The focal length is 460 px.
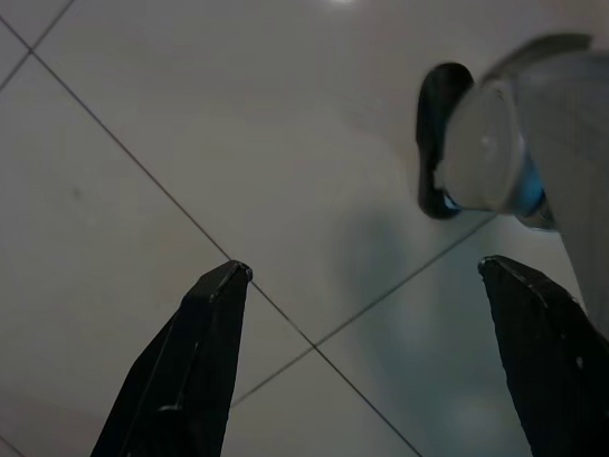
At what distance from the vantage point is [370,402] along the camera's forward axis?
2.338ft

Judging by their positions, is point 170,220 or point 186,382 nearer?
point 186,382

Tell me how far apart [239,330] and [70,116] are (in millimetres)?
634

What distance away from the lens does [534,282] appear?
0.09m

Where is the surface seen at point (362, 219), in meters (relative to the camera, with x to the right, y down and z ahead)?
(0.080, -0.013, 0.621)

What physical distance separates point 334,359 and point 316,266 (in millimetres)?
151

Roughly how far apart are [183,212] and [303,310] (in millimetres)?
222

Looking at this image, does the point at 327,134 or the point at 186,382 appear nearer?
the point at 186,382

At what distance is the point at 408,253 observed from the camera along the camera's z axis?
0.62 metres

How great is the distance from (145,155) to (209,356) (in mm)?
603

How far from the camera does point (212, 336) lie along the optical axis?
0.08m

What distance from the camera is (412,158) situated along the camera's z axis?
23.19 inches

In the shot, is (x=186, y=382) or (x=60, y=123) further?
(x=60, y=123)

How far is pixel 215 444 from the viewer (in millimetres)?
84

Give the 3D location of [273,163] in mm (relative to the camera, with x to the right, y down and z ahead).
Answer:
(-42, -88, 614)

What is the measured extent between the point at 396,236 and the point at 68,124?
47.8 centimetres

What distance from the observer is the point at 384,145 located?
0.59 meters

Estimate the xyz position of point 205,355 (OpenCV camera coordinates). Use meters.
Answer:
(-0.017, 0.022, 0.079)

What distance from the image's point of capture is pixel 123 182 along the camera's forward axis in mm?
653

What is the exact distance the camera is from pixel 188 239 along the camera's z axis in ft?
2.18
